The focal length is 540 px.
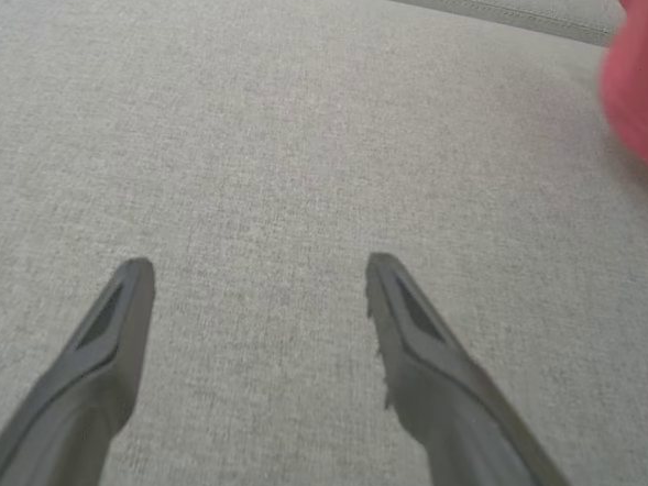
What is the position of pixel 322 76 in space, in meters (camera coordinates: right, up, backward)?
(-0.001, 0.091, -0.291)

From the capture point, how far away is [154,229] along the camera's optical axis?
19.4cm

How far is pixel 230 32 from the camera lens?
1.012ft

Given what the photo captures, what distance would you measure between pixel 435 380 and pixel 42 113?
0.704ft

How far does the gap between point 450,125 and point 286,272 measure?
13.5cm

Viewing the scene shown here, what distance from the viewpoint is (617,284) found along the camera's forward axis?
0.755ft

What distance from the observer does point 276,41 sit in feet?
1.021

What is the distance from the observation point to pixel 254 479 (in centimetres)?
15.2

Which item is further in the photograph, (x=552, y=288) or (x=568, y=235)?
(x=568, y=235)

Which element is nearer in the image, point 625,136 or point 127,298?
point 127,298

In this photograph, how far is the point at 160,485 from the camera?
145 mm

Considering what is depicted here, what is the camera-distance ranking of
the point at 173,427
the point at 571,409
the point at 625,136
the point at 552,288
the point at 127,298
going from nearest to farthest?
the point at 127,298 → the point at 173,427 → the point at 571,409 → the point at 552,288 → the point at 625,136

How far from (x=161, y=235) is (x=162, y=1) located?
0.676 feet

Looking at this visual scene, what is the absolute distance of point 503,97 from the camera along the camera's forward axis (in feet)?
1.039

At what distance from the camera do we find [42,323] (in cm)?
16.2

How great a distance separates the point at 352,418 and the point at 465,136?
16.4 centimetres

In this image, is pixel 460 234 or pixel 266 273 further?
pixel 460 234

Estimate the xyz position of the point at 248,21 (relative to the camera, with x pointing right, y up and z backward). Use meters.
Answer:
(-0.047, 0.138, -0.326)

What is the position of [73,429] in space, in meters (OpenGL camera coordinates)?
(-0.033, -0.025, -0.067)

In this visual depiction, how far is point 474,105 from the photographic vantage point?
302mm

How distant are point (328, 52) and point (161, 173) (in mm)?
147

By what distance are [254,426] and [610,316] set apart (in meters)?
0.144

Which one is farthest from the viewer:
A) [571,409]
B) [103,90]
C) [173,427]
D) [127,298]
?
[103,90]
